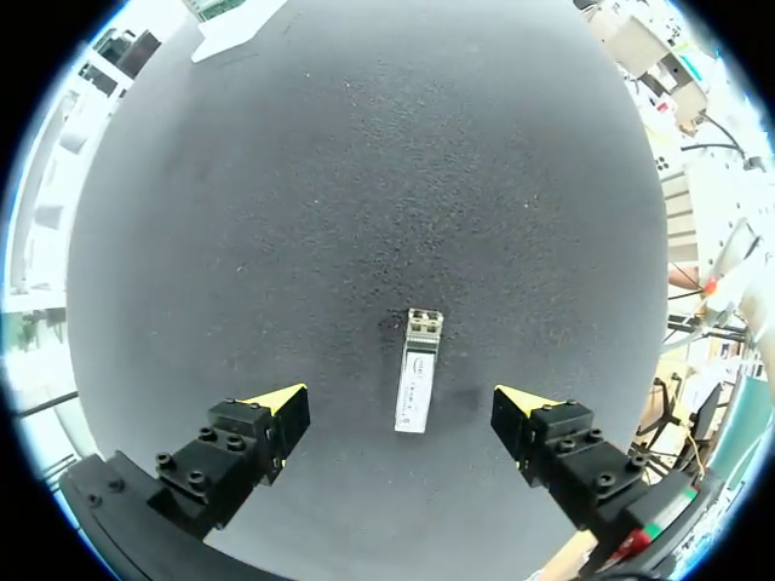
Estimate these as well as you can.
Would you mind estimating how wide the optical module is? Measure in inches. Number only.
0.5
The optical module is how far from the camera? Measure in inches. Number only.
3.8
